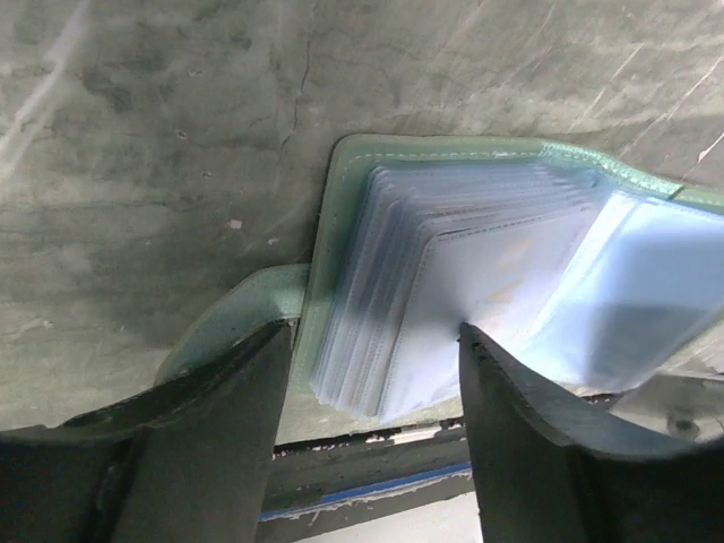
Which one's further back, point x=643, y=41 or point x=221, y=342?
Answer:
Point x=221, y=342.
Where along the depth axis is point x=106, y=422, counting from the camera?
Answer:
74 mm.
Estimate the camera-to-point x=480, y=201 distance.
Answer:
116 mm.
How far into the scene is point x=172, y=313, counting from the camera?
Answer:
131 mm.
